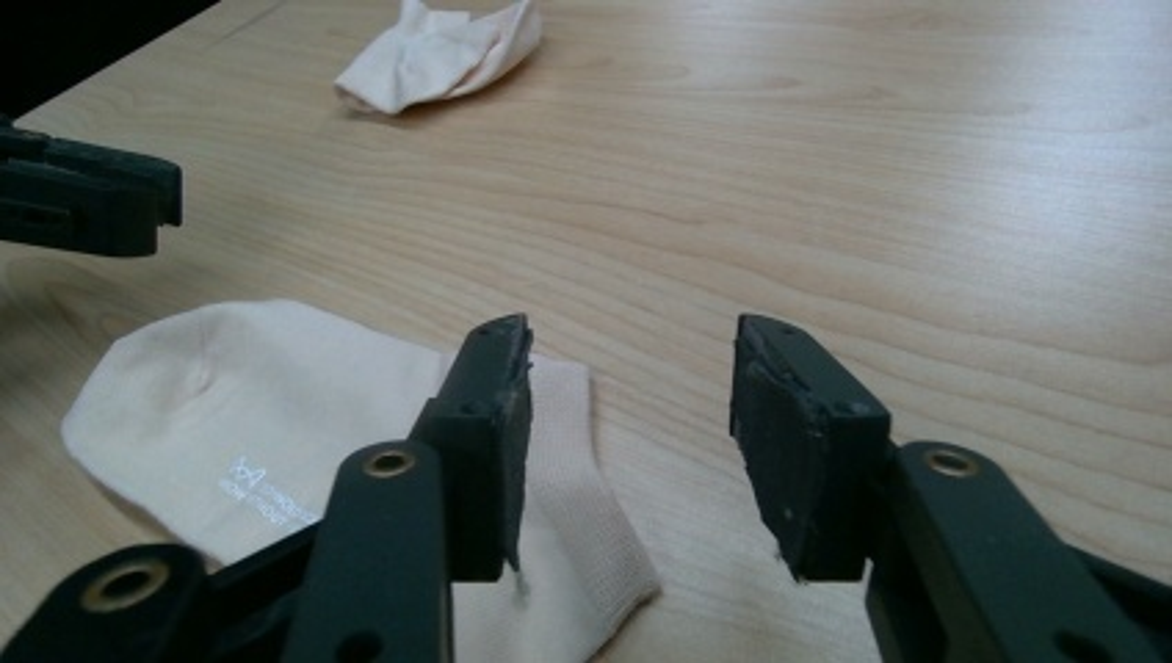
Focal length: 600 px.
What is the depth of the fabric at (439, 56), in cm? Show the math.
Actual span ≈ 8.7 cm
Endpoints: (357, 56), (523, 56)
Span in pixels = 523 - 357 = 166 px
Depth = focal length * actual span / span in pixels = 600 * 8.7 / 166 = 31.4 cm
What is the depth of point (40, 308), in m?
0.254
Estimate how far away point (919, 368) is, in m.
0.159
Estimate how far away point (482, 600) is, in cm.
14.2
